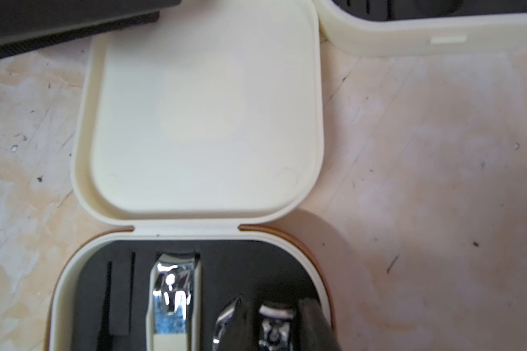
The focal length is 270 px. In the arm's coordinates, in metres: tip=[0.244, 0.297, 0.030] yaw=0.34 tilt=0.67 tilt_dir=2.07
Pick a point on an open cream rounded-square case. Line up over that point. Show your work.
Open cream rounded-square case: pixel (56, 310)
Going straight down, the gripper lands at: (273, 327)
Offset right in the picture ≈ -0.095 m
Offset up in the picture ≈ -0.001 m
Picture right, in the arm's axes = (cos(yaw), sin(yaw)) = (cos(0.34), sin(0.34)) = (0.943, 0.333)
Picture up, in the arm's axes = (-sin(yaw), cos(yaw)) = (-0.333, 0.943)
Move = offset right × picture right + offset up × picture up = -0.095 × (0.943, 0.333) + (-0.001) × (-0.333, 0.943) = (-0.089, -0.033) m
Target = tip + move = (0.244, 0.297) + (-0.089, -0.033) = (0.155, 0.264) m
Length of the move = √((-0.089)² + (-0.033)²) = 0.095 m
Lined up before the move (within 0.02 m)? 0.095 ≥ 0.02, so no
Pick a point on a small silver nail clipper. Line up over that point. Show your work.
Small silver nail clipper: pixel (275, 348)
Going straight down, the gripper lands at: (273, 327)
Offset right in the picture ≈ 0.001 m
Offset up in the picture ≈ -0.006 m
Picture right, in the arm's axes = (cos(yaw), sin(yaw)) = (cos(0.34), sin(0.34)) = (0.943, 0.333)
Picture up, in the arm's axes = (-sin(yaw), cos(yaw)) = (-0.333, 0.943)
Move = offset right × picture right + offset up × picture up = 0.001 × (0.943, 0.333) + (-0.006) × (-0.333, 0.943) = (0.003, -0.005) m
Target = tip + move = (0.244, 0.297) + (0.003, -0.005) = (0.247, 0.292) m
Length of the move = √(0.003² + (-0.005)²) = 0.006 m
Lined up before the move (within 0.02 m)? 0.006 < 0.02, so yes
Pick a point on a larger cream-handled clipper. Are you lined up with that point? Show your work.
Larger cream-handled clipper: pixel (173, 324)
Going straight down, the gripper lands at: (273, 327)
Offset right in the picture ≈ -0.039 m
Offset up in the picture ≈ -0.003 m
Picture right, in the arm's axes = (cos(yaw), sin(yaw)) = (cos(0.34), sin(0.34)) = (0.943, 0.333)
Picture up, in the arm's axes = (-sin(yaw), cos(yaw)) = (-0.333, 0.943)
Move = offset right × picture right + offset up × picture up = -0.039 × (0.943, 0.333) + (-0.003) × (-0.333, 0.943) = (-0.036, -0.016) m
Target = tip + move = (0.244, 0.297) + (-0.036, -0.016) = (0.208, 0.281) m
Length of the move = √((-0.036)² + (-0.016)²) = 0.039 m
Lined up (within 0.02 m)? 0.039 ≥ 0.02, so no
